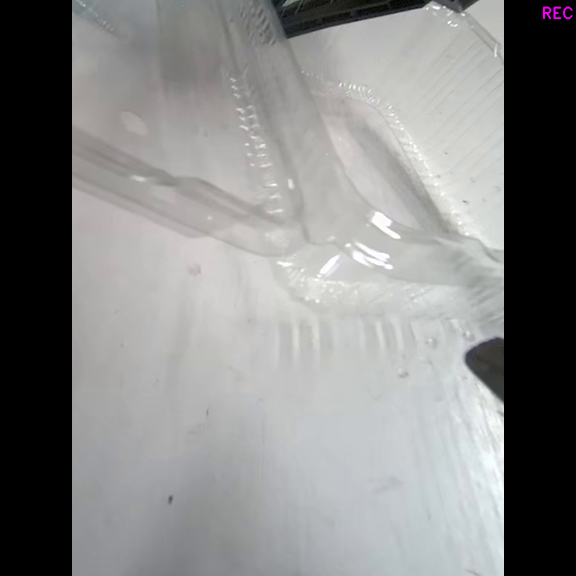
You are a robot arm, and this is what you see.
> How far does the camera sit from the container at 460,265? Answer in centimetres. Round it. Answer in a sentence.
Along the camera's viewing axis, the container at 460,265 is 21 cm out.
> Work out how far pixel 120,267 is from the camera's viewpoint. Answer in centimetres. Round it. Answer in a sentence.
Looking through the camera, pixel 120,267 is about 17 cm away.
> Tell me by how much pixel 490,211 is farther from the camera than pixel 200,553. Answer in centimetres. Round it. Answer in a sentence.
Relative to pixel 200,553, pixel 490,211 is further back by 11 cm.
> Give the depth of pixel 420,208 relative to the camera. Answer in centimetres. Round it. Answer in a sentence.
Measured from the camera, pixel 420,208 is 23 cm away.
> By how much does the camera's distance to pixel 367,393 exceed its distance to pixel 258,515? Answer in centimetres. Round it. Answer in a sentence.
Along the optical axis, pixel 367,393 is offset behind pixel 258,515 by 3 cm.
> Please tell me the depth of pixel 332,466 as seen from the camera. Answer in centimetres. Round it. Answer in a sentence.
The depth of pixel 332,466 is 15 cm.
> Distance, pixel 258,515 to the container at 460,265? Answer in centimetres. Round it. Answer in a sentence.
A string stretched from pixel 258,515 to the container at 460,265 would measure 12 cm.
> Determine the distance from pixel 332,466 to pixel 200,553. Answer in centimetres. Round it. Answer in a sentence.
Between pixel 332,466 and pixel 200,553, the distance is 4 cm.
